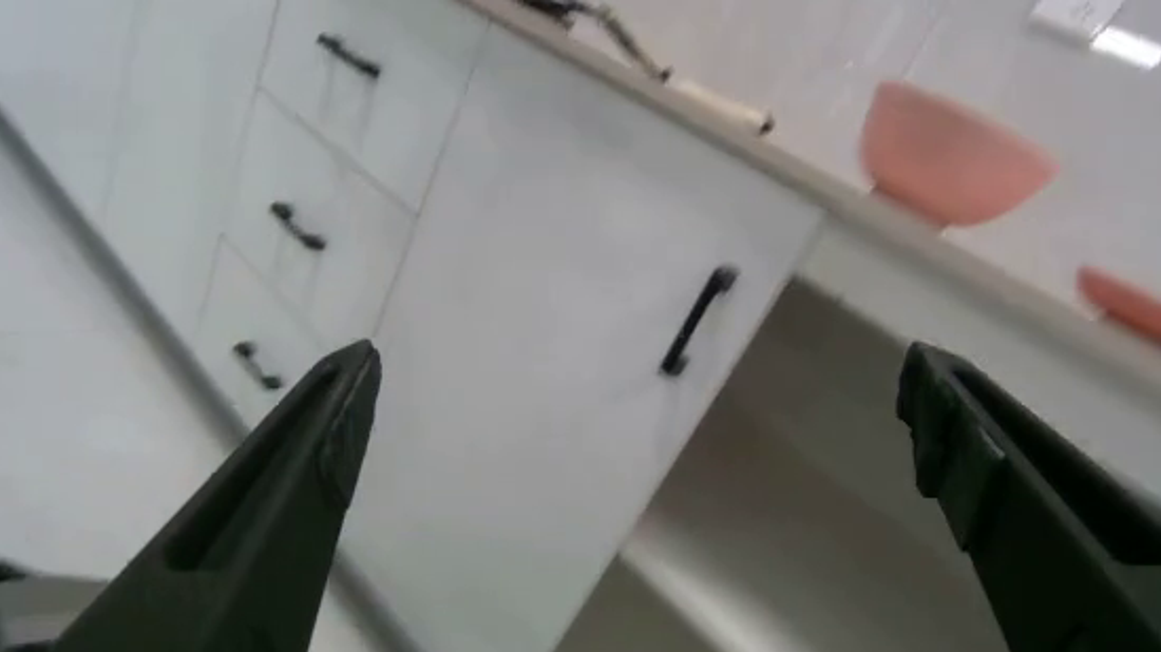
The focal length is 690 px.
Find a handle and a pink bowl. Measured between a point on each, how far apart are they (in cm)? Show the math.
Handle: pixel (722, 275), depth ~ 53.3 cm
Pink bowl: pixel (948, 161), depth ~ 47.8 cm
Offset in the image plane ~ 16.5 cm
Depth offset = 53.3 - 47.8 = 5.5 cm
Straight-line distance = sqrt(offset in the image plane**2 + depth offset**2) = sqrt(16.5**2 + 5.5**2) = 17.4 cm
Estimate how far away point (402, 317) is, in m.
0.802
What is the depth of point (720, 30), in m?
1.145
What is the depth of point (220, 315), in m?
1.098
